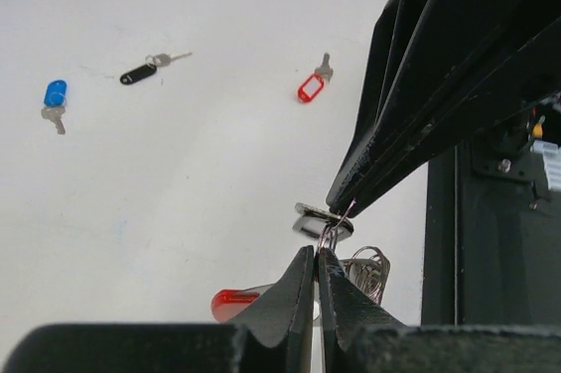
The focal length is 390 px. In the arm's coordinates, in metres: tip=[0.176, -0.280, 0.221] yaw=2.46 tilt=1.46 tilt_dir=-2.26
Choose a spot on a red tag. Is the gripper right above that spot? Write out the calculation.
Red tag: at (312, 86)
Going straight down, the gripper lands at: (304, 366)
Error right in the image ~ 0.003 m
Error up in the image ~ 0.333 m
Image right, in the arm's axes = (cos(yaw), sin(yaw)) = (cos(2.46), sin(2.46)) = (-0.777, 0.630)
Image up, in the arm's axes = (-sin(yaw), cos(yaw)) = (-0.630, -0.777)
Move = error right * image right + error up * image up = 0.003 * (-0.777, 0.630) + 0.333 * (-0.630, -0.777) = (-0.212, -0.257) m
Goal = tip + move = (0.176, -0.280) + (-0.212, -0.257) = (-0.036, -0.537) m
Distance to move = sqrt((-0.212)**2 + (-0.257)**2) = 0.333 m
Lined up (within 0.02 m)? 0.333 >= 0.02, so no
